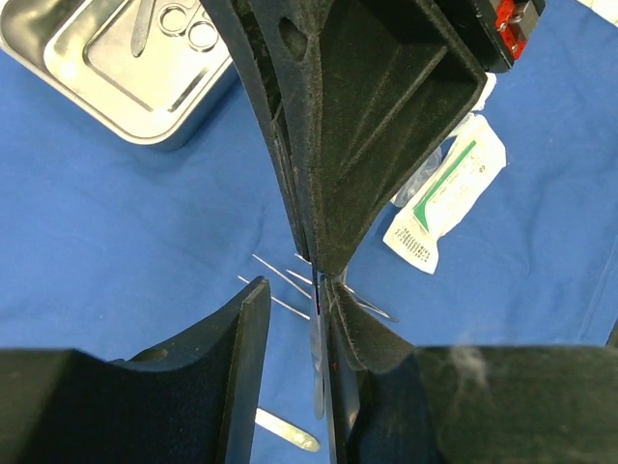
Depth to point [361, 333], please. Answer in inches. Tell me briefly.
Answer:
About 3.4 inches.
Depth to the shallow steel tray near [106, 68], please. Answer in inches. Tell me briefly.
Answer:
About 12.4 inches.
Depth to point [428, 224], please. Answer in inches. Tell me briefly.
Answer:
About 12.1 inches.
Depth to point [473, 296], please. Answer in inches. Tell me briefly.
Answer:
About 12.5 inches.
